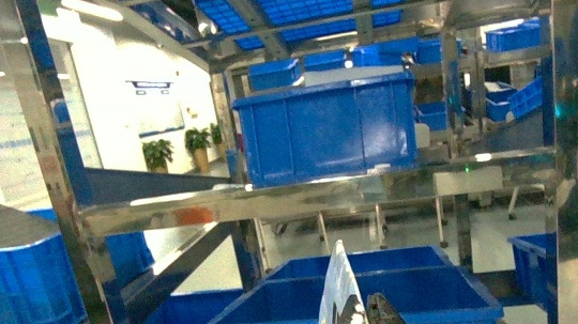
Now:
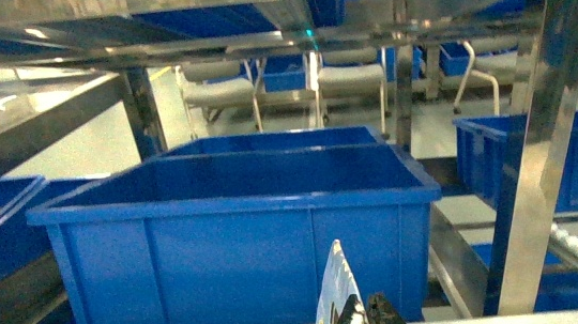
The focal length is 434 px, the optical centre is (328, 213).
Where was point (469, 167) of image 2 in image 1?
[527, 279]
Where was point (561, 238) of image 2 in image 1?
out of view
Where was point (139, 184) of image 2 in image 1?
[258, 302]
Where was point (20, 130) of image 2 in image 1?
[176, 264]
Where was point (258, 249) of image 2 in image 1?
out of view
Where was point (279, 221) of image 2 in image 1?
out of view
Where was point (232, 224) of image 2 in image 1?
out of view
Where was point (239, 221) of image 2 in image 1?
out of view
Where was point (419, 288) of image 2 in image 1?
out of view
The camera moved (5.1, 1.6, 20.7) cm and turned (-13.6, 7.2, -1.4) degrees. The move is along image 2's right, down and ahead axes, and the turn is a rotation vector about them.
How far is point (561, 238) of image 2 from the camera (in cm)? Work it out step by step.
Same point in image 1: out of view, so can't triangulate
Estimated depth ≈ 75.5 cm
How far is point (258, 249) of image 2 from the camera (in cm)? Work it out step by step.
Same point in image 1: out of view, so can't triangulate
Estimated depth ≈ 50.1 cm
